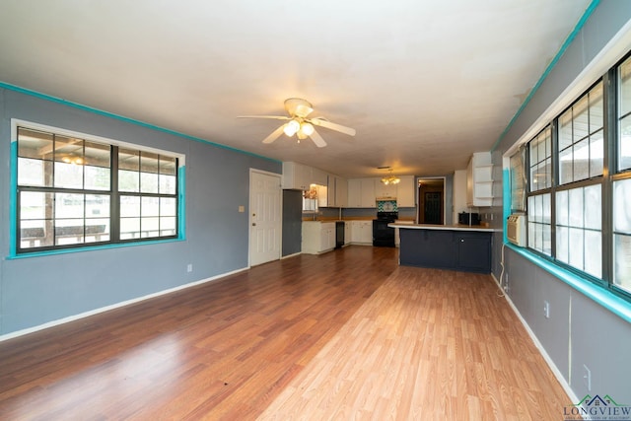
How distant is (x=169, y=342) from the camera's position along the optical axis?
2475 mm

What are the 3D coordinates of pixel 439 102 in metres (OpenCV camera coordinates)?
(1.30, -1.14, 2.84)

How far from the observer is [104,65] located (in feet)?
7.11

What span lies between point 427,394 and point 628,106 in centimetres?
196

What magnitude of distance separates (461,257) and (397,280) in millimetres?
1571

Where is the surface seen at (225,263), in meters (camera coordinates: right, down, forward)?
(-1.65, 0.97, 4.93)

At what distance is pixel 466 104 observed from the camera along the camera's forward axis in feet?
9.51

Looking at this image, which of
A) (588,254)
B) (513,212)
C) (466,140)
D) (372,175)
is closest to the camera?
(588,254)

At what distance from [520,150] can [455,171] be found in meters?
4.42

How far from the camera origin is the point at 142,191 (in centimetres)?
372

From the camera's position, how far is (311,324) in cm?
286

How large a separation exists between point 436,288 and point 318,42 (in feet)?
12.4

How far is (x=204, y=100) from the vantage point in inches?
111

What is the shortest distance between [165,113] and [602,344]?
4220mm

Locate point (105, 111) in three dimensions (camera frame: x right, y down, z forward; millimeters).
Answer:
(-2483, -1169, 3199)

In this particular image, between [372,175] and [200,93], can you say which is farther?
[372,175]

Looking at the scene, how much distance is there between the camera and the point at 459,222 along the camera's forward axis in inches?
258

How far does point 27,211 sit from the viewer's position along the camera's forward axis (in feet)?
8.85

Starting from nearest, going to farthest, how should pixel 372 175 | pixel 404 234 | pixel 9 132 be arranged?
1. pixel 9 132
2. pixel 404 234
3. pixel 372 175

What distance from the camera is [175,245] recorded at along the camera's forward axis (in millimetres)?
4055

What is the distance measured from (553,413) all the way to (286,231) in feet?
18.4

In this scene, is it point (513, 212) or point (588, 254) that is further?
point (513, 212)

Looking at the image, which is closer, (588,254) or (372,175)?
(588,254)
